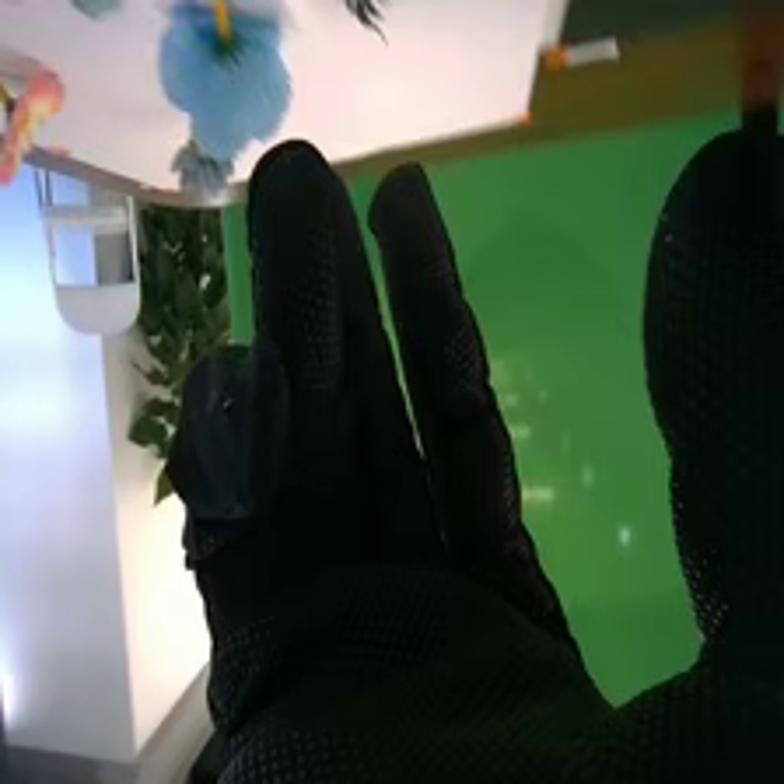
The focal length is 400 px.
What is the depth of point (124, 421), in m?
2.628
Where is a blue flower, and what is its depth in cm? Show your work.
Pixel: (239, 92)
Opposite edges: (166, 84), (288, 84)
Span in pixels = 288 - 166 = 122 px
Real span: about 4.7 cm
Distance from the camera = focal length * real span / span in pixels = 400 * 4.7 / 122 = 15.4 cm
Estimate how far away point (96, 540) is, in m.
2.556
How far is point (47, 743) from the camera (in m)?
2.683
